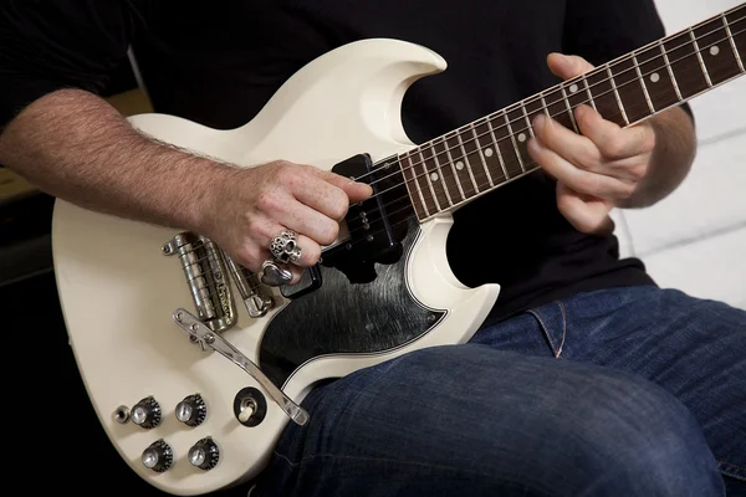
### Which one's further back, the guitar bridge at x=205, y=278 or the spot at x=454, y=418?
the guitar bridge at x=205, y=278

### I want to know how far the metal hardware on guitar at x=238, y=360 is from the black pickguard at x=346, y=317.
9.7 centimetres

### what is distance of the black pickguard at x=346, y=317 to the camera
98.6 centimetres

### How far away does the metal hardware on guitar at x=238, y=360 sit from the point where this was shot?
98.4 centimetres

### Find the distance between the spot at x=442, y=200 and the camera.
98.1 centimetres

